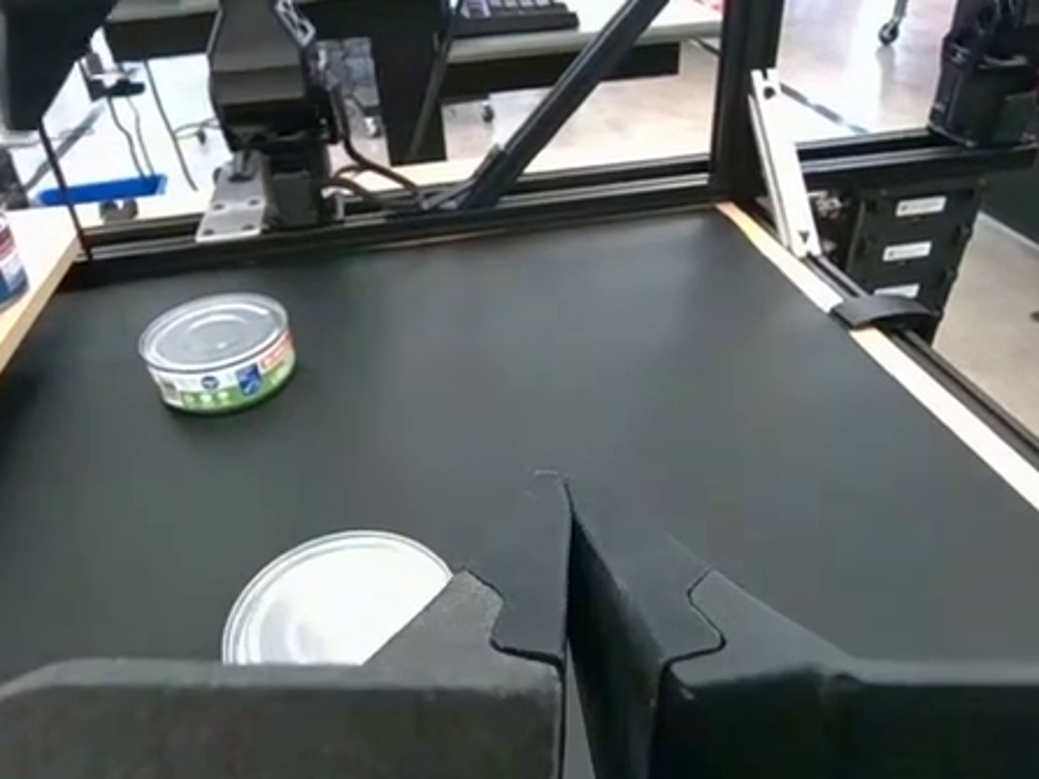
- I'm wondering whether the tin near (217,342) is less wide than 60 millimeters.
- no
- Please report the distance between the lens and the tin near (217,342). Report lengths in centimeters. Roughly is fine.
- approx. 44 centimeters
